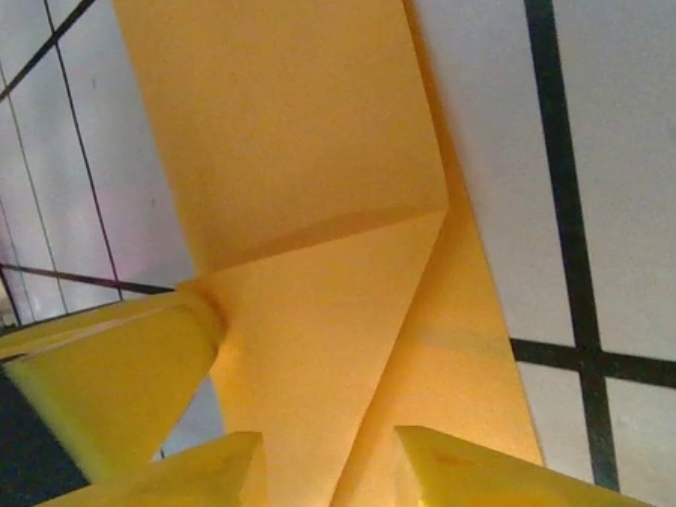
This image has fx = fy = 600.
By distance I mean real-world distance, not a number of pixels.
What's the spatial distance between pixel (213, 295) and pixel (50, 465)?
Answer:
7.0 cm
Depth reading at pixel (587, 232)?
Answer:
8.1 cm
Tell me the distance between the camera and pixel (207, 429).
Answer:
20.7 cm
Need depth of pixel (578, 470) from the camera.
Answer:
9.3 cm
